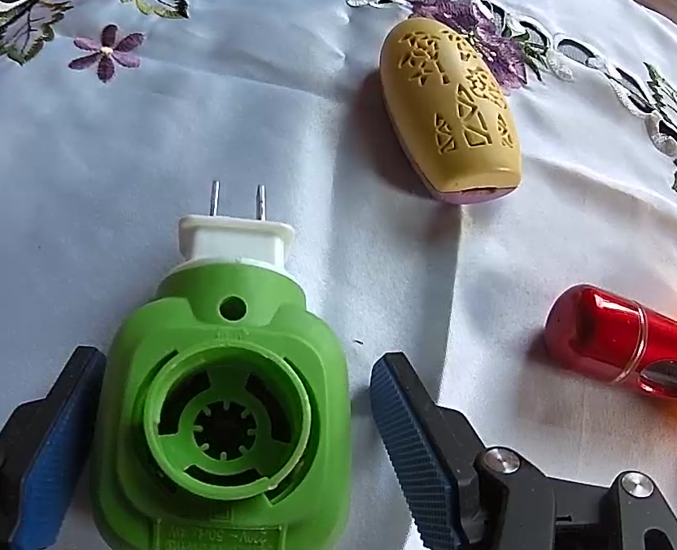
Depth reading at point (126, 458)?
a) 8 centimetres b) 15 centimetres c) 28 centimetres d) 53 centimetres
a) 8 centimetres
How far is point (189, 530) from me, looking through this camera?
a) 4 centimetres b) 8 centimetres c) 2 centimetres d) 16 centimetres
b) 8 centimetres
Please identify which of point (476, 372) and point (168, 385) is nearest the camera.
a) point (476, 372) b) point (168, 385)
b) point (168, 385)
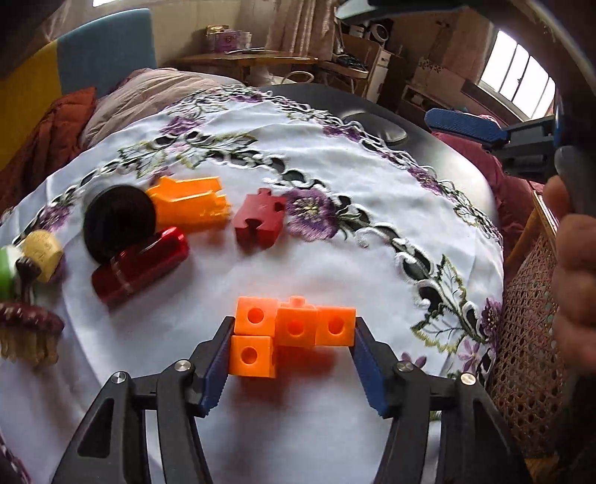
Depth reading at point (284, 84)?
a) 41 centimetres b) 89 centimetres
a) 41 centimetres
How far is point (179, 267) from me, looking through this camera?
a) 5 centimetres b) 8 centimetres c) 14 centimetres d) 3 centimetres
c) 14 centimetres
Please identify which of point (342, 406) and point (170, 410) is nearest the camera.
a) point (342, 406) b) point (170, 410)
b) point (170, 410)
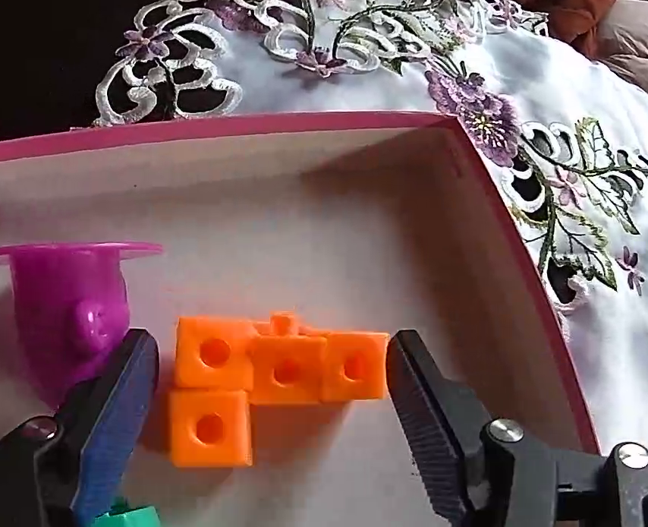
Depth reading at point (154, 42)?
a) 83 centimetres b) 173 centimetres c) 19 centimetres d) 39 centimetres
c) 19 centimetres
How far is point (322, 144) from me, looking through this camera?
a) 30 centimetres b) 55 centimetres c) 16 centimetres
c) 16 centimetres
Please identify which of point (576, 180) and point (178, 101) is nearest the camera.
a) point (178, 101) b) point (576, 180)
a) point (178, 101)
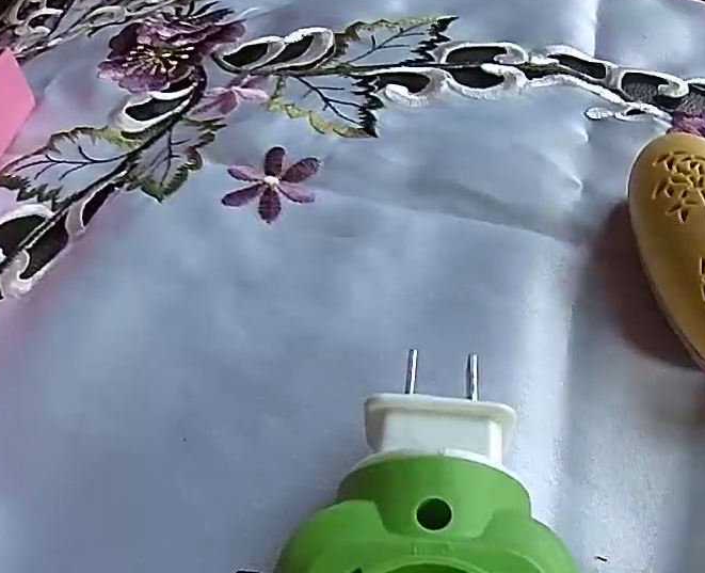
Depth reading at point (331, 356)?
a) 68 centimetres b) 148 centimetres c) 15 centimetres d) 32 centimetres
c) 15 centimetres
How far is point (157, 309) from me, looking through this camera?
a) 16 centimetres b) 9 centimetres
a) 16 centimetres
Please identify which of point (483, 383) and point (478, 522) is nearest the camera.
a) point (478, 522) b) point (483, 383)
a) point (478, 522)
